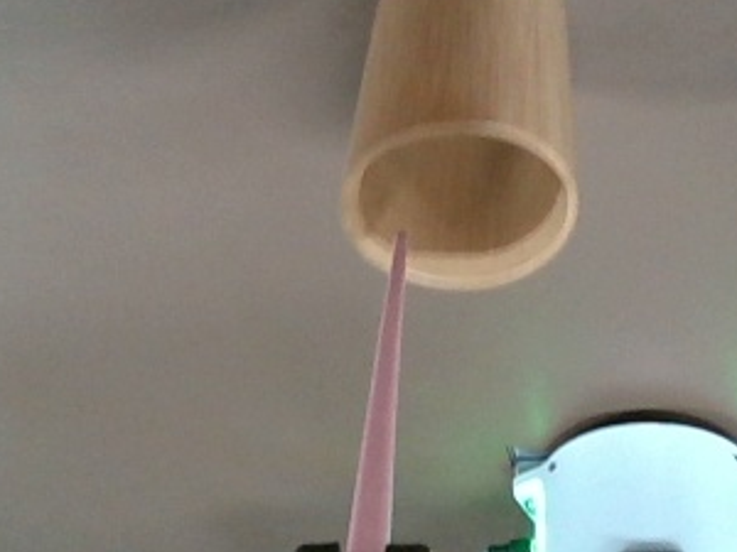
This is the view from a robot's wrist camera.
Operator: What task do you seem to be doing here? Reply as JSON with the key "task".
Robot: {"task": "putting a pink stick into a wooden cup"}
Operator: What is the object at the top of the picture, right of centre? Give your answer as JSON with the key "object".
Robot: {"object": "cylindrical cup"}
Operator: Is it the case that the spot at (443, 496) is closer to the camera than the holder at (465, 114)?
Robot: no
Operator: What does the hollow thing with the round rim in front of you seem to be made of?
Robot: It seems to be made of wood or bamboo.
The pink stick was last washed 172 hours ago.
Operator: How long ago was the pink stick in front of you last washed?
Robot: It was last washed 172 hours ago.
